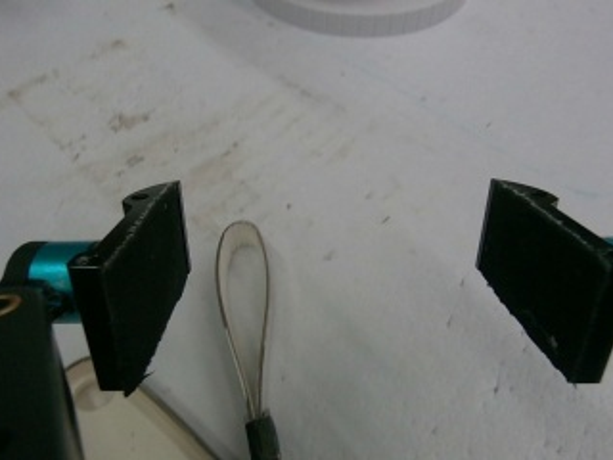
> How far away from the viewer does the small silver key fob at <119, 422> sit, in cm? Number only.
14.2
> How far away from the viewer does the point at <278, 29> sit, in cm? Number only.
27.1
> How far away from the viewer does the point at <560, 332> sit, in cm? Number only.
8.4
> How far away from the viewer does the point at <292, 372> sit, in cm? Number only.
15.1
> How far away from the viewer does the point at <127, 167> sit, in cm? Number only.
20.4
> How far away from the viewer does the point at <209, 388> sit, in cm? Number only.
14.8
